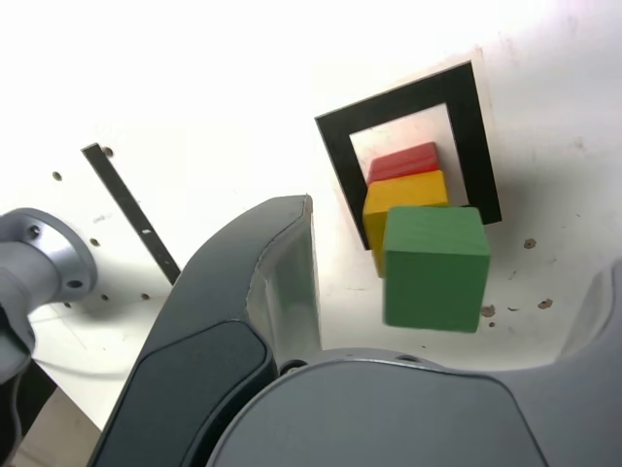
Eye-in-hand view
Query: Find the depth of the red cube seen at 403,161. Report lengths in cm. Format: JSON
Result: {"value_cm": 22.9}
Query: Which is nearer in depth, point 350,39 or point 229,161? Format: JSON
Result: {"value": "point 350,39"}
Query: From this vantage point, how far off is the yellow cube seen at 400,199? Report lengths in cm. Format: JSON
Result: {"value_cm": 19.2}
Query: Estimate the distance from the camera to point 517,143. Report lengths in cm. Format: JSON
Result: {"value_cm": 22.9}
Query: Which is further into the scene, point 293,68 or point 354,268? Format: JSON
Result: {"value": "point 354,268"}
Query: For the log: distance between the yellow cube seen at 400,199 and the red cube seen at 403,161? Report lengths in cm. Format: JSON
Result: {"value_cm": 4.6}
Query: In this picture, how far from the camera is point 241,36? Report lengths in cm. Format: JSON
Result: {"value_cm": 23.3}
Query: What is the distance between the camera and point 184,31? Report lengths in cm. Format: JSON
Result: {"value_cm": 23.9}
